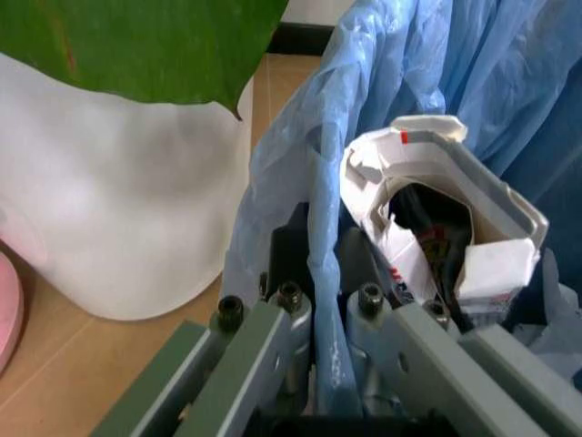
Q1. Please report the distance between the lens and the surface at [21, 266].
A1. 0.445 m.

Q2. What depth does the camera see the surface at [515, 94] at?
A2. 0.175 m.

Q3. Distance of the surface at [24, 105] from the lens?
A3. 0.184 m.

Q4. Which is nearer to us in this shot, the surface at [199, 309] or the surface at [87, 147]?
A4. The surface at [87, 147].

